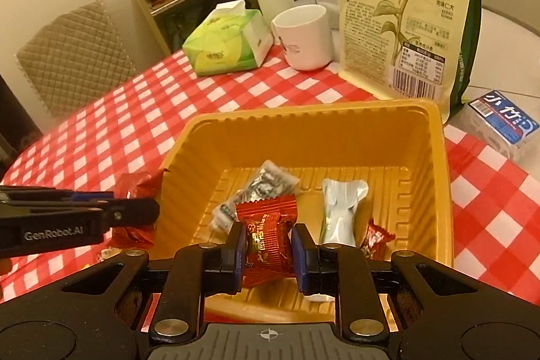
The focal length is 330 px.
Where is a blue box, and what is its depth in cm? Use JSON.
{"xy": [505, 117], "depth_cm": 28.8}
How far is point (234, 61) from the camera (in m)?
0.565
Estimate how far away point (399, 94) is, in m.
0.389
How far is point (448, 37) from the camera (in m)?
0.295
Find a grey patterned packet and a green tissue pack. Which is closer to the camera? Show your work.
Grey patterned packet: pixel (265, 182), depth ≈ 33.6 cm
Green tissue pack: pixel (229, 41), depth ≈ 54.5 cm
Comparison: 33.6 < 54.5
Closer: grey patterned packet
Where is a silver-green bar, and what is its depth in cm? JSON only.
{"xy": [341, 211], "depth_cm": 28.5}
